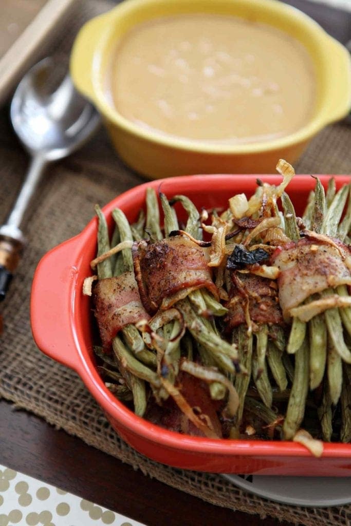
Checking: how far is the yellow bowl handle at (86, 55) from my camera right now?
462mm

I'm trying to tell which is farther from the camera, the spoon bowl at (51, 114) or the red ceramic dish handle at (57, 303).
the spoon bowl

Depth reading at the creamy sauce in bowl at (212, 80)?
491mm

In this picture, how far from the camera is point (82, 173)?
482mm

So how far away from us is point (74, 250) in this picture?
369mm

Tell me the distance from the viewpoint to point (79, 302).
363mm

